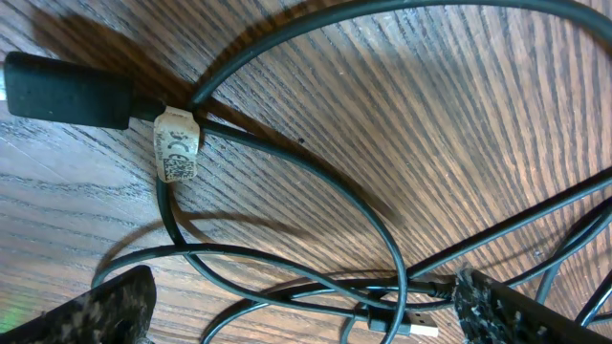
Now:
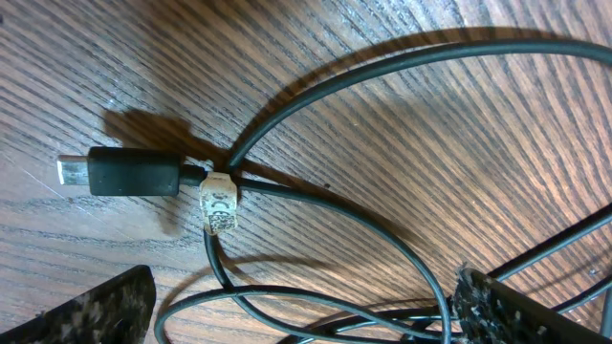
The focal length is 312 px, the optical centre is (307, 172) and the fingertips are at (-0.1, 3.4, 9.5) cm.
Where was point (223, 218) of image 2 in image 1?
[180, 163]
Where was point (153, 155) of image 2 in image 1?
[97, 74]
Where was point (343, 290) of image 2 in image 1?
[304, 256]
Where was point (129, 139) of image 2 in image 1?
[67, 53]
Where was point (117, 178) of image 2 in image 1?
[46, 96]
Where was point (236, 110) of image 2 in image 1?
[206, 35]
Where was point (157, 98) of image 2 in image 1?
[106, 4]
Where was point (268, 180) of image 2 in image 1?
[236, 126]
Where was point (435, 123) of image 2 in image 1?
[424, 84]
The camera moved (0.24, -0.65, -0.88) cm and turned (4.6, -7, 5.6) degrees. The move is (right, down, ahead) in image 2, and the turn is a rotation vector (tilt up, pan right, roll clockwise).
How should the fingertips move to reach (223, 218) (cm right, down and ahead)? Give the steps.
Match in image 1: (180, 163)
Lens distortion: small
With the camera's turn undone = (180, 163) rotated by (-4.6, 7, -5.6) degrees = (223, 198)
Shift in y = 198 - 218 = -20 px
Pixels from centre = 198 - 172 = 26 px
Depth = (focal length * move down - pixels from centre * move ahead) / shift = (312 * (-0.65) - 26 * (-0.88)) / (-20) = (-202.8 - (-22.88)) / (-20) = -179.92 / (-20) = 9.0 cm
Right of the camera = (x - centre x) * depth / focal length = (223 - 307) * 9.0 / 312 = -2.4 cm
Down from the camera = (y - centre y) * depth / focal length = (218 - 172) * 9.0 / 312 = 1.3 cm
From the fingertips = (right, down, depth) - fingertips = (-2.4, 1.3, 9.0) - (-0.1, 3.4, 9.5) = (-2.3, -2.1, -0.5) cm
Between the fingers? no
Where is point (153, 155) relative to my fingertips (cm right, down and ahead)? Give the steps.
Match in image 1: (97, 74)
Lens distortion: small
With the camera's turn undone = (97, 74) rotated by (-4.6, 7, -5.6) degrees = (145, 124)
Shift in y = 124 - 155 = -31 px
Pixels from centre = 124 - 172 = -48 px
Depth = (focal length * move down - pixels from centre * move ahead) / shift = (312 * (-0.65) - (-48) * (-0.88)) / (-31) = (-202.8 - 42.24) / (-31) = -245.04 / (-31) = 7.9 cm
Right of the camera = (x - centre x) * depth / focal length = (153 - 307) * 7.9 / 312 = -3.9 cm
Down from the camera = (y - centre y) * depth / focal length = (155 - 172) * 7.9 / 312 = -0.4 cm
From the fingertips = (right, down, depth) - fingertips = (-3.9, -0.4, 7.9) - (-0.1, 3.4, 9.5) = (-3.8, -3.8, -1.6) cm
Between the fingers? no
